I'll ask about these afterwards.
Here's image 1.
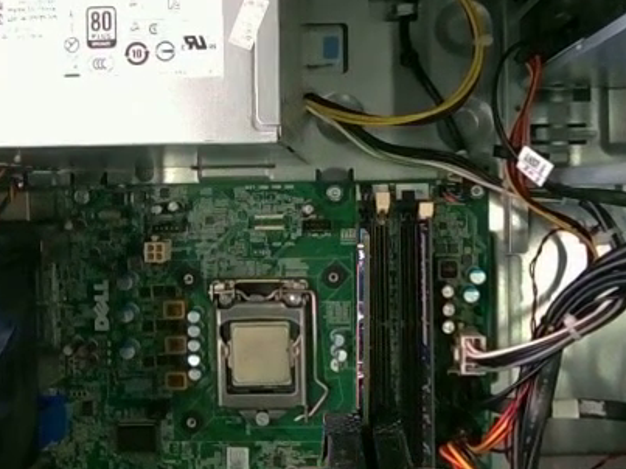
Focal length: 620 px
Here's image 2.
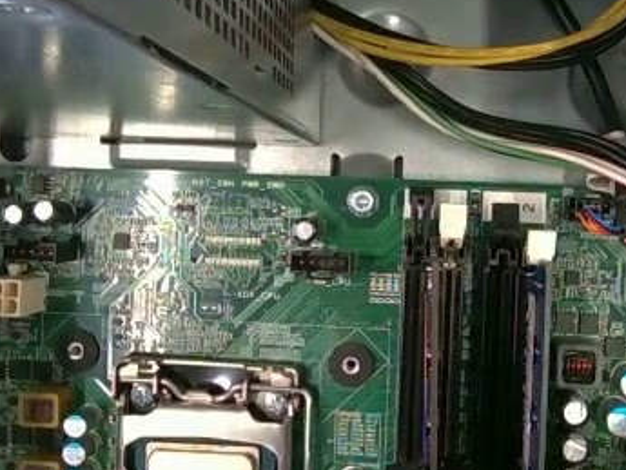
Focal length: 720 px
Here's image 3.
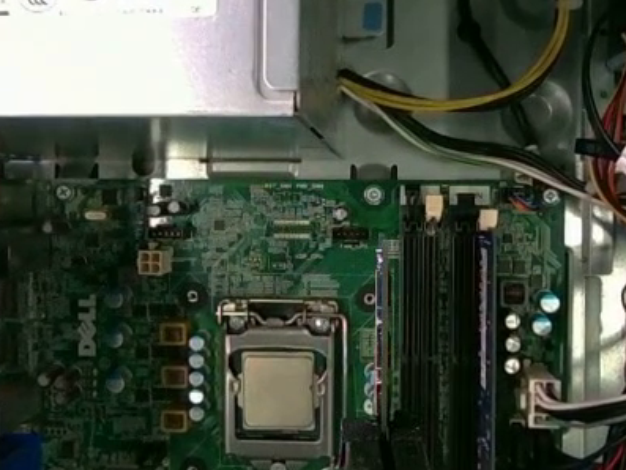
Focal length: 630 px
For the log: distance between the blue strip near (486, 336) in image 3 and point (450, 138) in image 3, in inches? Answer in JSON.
{"answer_in": 3.2}

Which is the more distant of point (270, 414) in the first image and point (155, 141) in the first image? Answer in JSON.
{"answer": "point (270, 414) in the first image"}

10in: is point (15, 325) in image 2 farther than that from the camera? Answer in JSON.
{"answer": false}

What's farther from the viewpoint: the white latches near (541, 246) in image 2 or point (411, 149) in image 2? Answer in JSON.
{"answer": "point (411, 149) in image 2"}

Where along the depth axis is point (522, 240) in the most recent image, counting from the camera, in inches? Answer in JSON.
{"answer_in": 10.0}

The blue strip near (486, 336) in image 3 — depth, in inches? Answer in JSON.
{"answer_in": 9.7}

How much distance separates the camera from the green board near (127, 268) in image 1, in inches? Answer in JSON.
{"answer_in": 12.5}

